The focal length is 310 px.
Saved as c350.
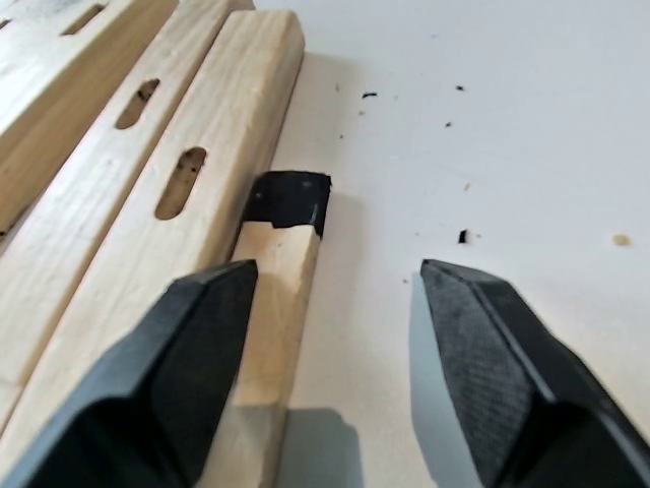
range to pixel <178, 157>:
110 mm
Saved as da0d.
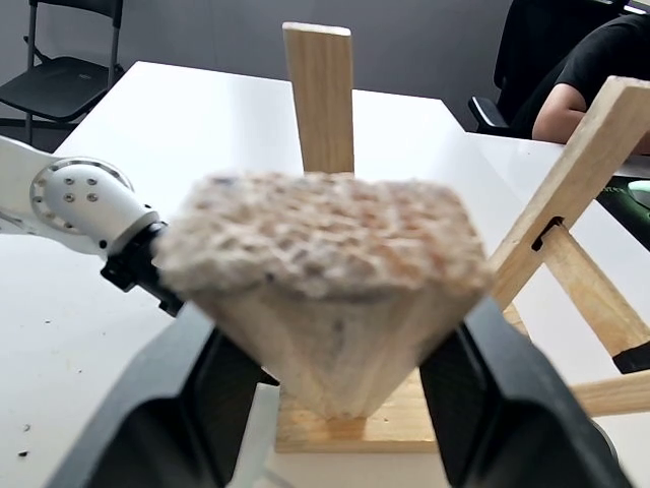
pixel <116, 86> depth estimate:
548 mm
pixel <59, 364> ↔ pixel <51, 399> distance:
26 mm
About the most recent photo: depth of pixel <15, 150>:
198 mm
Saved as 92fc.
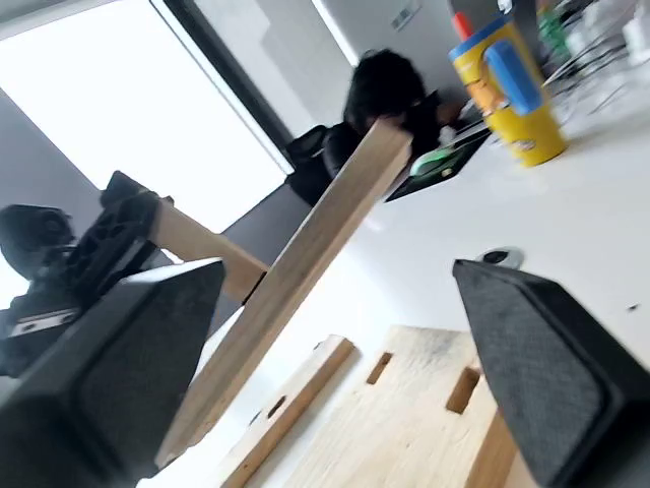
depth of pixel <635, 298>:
205 mm
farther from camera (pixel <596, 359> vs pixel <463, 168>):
Pixel <463, 168>
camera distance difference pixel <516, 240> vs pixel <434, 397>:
131 mm
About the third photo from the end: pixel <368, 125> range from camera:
134 mm
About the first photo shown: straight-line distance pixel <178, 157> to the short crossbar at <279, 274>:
58 mm
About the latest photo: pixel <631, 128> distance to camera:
381 mm
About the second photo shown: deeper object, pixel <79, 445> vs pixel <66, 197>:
Pixel <66, 197>
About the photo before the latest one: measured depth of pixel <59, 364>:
232 mm
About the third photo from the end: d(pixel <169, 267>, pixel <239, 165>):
42 mm
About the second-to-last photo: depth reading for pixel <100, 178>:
213 mm
